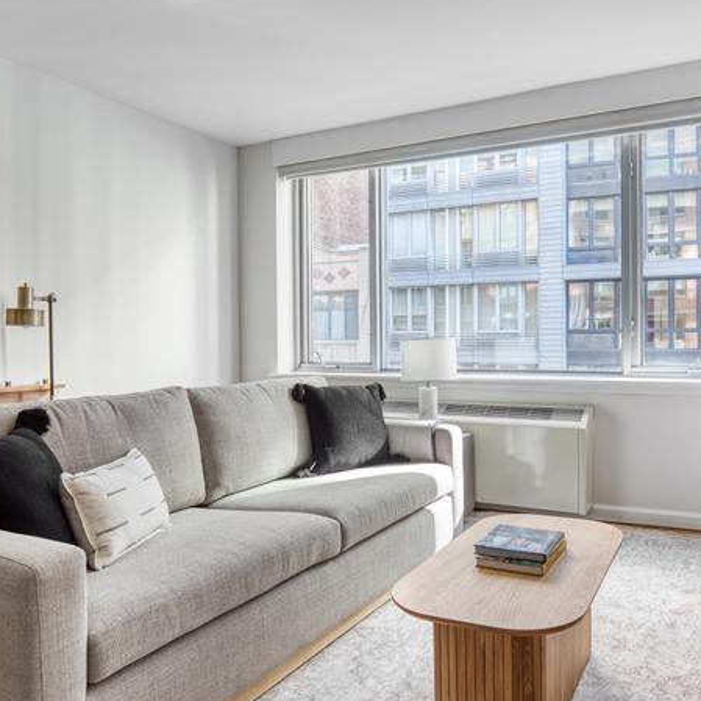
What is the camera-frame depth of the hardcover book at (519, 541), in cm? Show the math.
Edge pixels: (480, 539), (559, 548)
True span across the view ≈ 23.4 cm
Span in the image = √((559 - 480)² + (548 - 539)²) = 80 px
Focal length ≈ 660 px
Depth = focal length · true span / span in the image = 660 · 23.4 / 80 = 193.0 cm
